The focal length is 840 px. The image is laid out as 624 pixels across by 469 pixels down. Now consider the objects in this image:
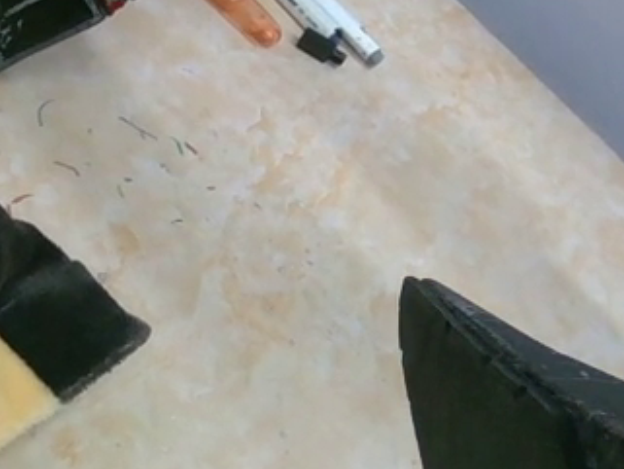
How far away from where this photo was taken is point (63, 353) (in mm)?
317

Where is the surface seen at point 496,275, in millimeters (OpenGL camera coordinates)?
(110, -24, -543)

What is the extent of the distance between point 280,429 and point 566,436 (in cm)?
31.4

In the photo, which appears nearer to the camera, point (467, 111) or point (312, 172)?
point (312, 172)

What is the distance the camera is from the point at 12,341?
0.308 meters

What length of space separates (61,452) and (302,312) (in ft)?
0.504

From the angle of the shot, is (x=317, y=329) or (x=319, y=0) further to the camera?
(x=319, y=0)

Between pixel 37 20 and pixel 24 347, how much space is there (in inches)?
6.88

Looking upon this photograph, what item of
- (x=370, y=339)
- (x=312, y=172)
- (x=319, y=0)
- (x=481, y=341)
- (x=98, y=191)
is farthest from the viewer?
(x=319, y=0)

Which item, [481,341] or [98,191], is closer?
[481,341]

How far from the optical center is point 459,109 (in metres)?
0.631

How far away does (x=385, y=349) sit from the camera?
46.2 cm

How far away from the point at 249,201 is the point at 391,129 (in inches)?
5.70

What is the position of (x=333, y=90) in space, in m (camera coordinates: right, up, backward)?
(0.012, 0.096, -0.568)

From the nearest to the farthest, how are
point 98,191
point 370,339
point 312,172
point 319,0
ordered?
1. point 98,191
2. point 370,339
3. point 312,172
4. point 319,0

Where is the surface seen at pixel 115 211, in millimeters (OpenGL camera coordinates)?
(-100, 12, -418)

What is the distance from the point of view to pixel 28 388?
306 mm

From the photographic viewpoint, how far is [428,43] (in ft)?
2.179

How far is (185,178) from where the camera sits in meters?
0.455

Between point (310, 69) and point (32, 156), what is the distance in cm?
22.4

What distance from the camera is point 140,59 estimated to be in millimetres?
491

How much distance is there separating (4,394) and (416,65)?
43.0 centimetres

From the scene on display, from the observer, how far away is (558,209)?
62.0 cm
